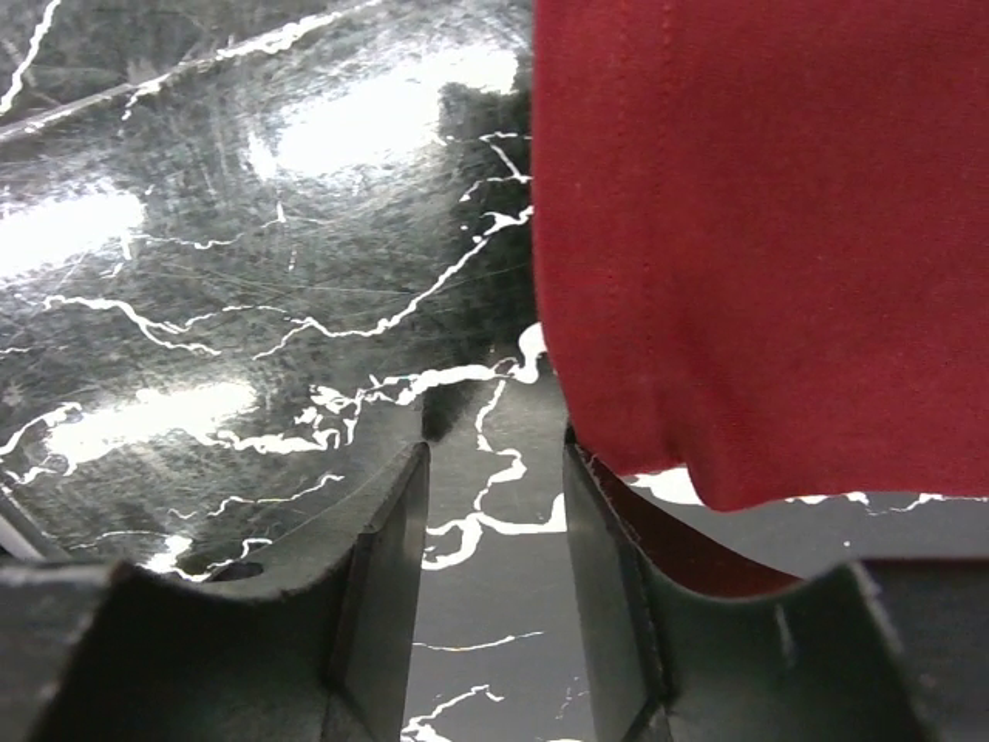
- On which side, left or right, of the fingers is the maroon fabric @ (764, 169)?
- Right
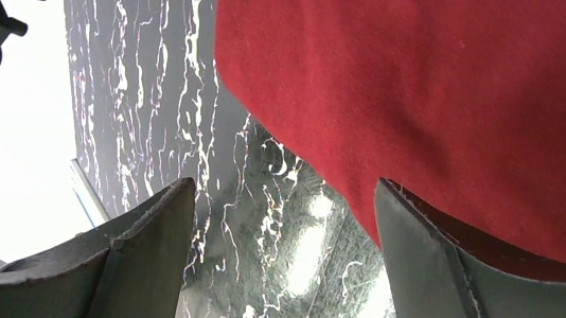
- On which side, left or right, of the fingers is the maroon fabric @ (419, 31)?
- Right
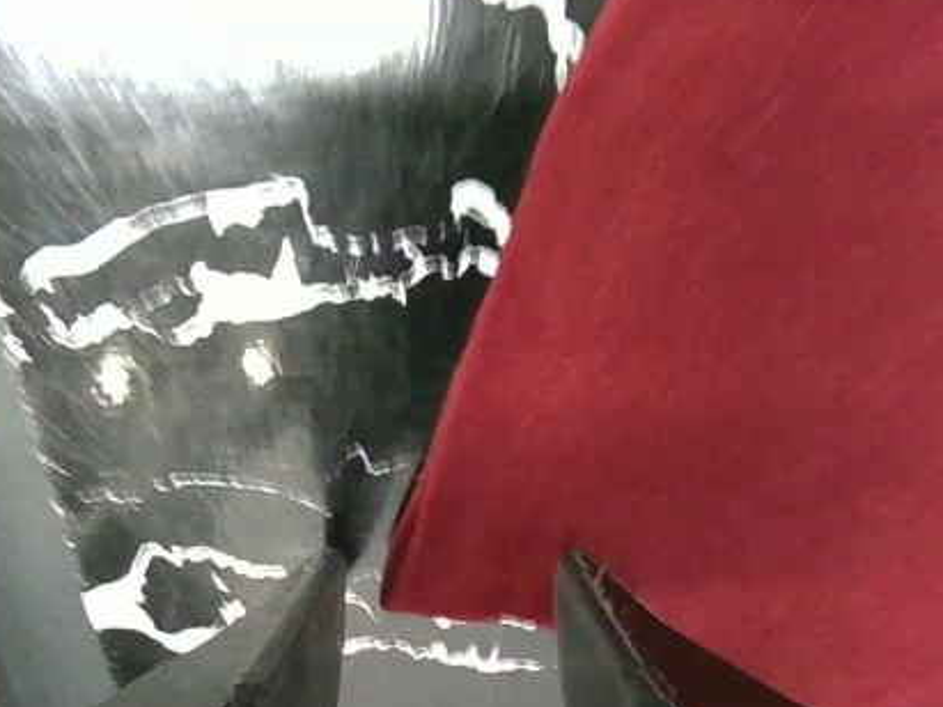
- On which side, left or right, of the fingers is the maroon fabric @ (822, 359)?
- Right
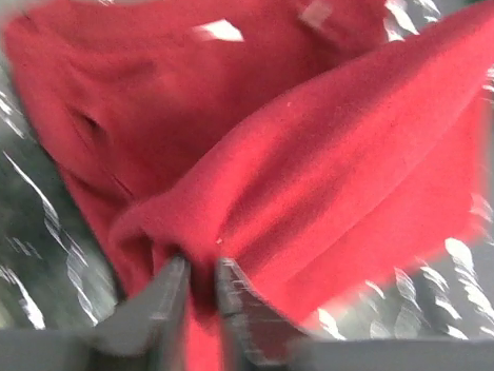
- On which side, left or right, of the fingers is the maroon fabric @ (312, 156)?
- Right
